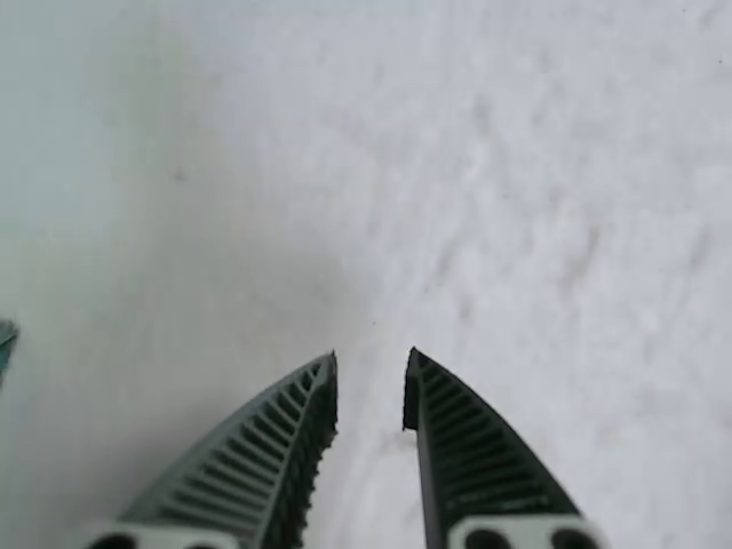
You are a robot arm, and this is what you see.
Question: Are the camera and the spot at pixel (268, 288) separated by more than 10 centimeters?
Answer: yep

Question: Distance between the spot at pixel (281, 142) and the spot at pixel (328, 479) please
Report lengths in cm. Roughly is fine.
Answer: approximately 12 centimeters

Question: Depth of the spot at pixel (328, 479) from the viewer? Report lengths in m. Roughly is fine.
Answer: approximately 0.17 meters

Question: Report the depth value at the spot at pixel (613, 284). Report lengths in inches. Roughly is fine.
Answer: approximately 6 inches

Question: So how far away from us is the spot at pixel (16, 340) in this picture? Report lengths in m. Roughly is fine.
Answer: approximately 0.19 meters

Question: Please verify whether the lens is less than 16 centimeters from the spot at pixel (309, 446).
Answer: yep

